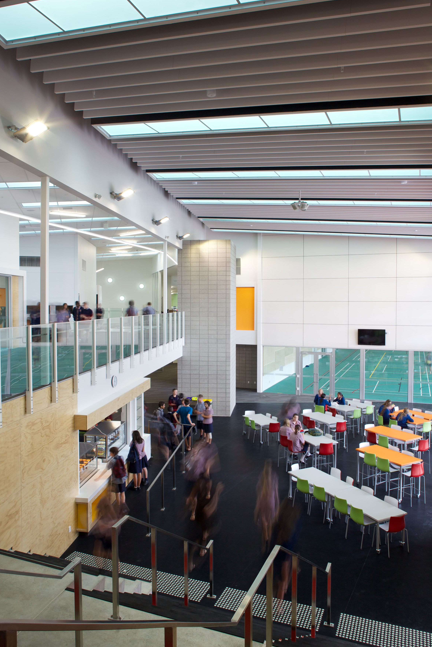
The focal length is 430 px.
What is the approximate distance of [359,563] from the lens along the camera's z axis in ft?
21.2

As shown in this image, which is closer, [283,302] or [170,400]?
[170,400]

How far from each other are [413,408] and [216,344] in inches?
301

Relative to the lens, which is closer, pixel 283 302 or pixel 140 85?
pixel 140 85

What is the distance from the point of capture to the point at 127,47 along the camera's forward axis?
5.10 m

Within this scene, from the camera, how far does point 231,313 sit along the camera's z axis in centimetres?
1635

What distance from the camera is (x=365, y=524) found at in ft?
22.0

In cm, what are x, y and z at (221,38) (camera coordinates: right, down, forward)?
(6, -313, 476)

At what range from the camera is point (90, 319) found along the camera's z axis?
26.2 ft

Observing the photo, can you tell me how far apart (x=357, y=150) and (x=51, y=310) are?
8.48 metres

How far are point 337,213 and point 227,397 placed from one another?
7349mm

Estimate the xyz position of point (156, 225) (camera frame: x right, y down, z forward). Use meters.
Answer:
(-1.65, -2.69, 11.98)

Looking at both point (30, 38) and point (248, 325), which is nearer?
point (30, 38)

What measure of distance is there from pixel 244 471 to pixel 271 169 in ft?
22.4

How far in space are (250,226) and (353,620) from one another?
13699 mm

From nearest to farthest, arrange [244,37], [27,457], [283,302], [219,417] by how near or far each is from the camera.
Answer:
[244,37] < [27,457] < [219,417] < [283,302]

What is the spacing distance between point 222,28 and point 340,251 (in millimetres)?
13946

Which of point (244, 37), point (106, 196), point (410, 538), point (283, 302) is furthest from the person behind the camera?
point (283, 302)

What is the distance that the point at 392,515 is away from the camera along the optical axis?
6503 millimetres

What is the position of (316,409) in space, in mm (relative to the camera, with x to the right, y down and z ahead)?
(3074, 2642, 13249)

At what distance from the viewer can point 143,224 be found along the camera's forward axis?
36.0ft

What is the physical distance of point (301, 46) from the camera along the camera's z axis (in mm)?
4775

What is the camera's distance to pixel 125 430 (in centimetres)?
1072
